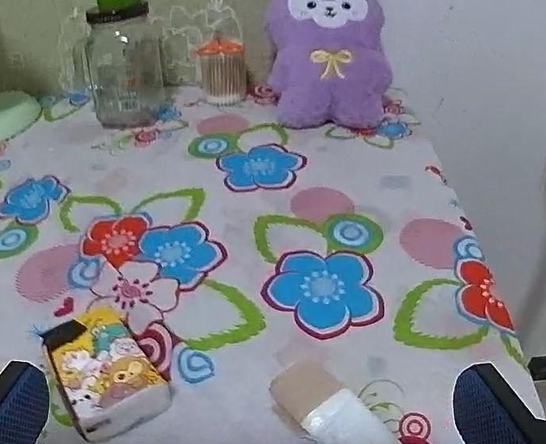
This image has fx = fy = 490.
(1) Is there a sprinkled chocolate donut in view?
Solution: nope
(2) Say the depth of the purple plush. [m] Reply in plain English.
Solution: As far as I can tell, the purple plush is 0.503 m from the camera.
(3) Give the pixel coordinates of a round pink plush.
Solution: I can't find the round pink plush in this picture.
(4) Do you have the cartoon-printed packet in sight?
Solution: yep
